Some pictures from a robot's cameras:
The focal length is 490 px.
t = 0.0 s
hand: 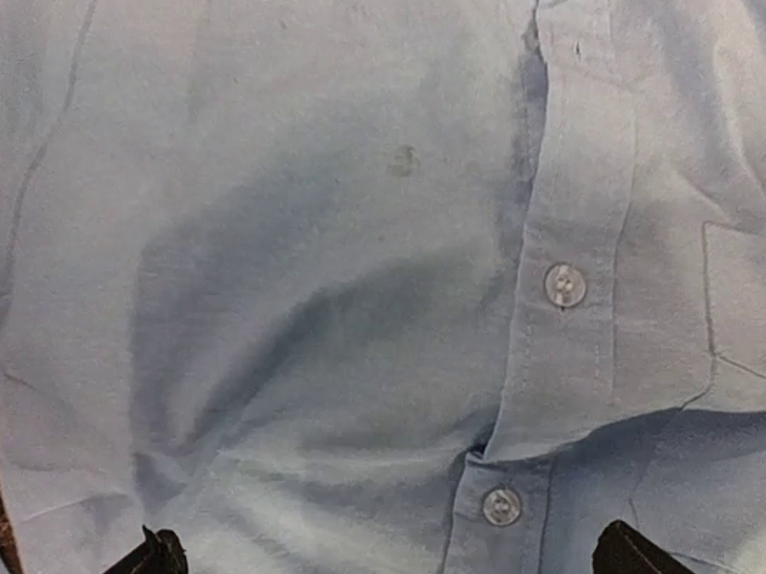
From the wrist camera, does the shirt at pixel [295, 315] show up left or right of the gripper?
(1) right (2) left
(2)
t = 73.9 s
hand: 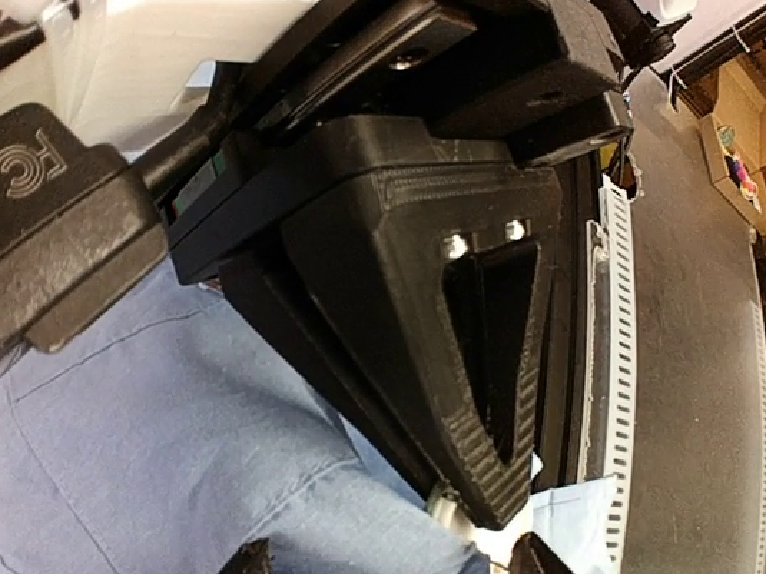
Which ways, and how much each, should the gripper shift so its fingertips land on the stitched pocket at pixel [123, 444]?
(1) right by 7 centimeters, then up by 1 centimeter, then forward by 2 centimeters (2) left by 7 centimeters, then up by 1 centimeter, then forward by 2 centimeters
(2)
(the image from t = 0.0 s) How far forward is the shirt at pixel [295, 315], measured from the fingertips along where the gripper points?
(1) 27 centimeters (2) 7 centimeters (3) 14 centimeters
(2)
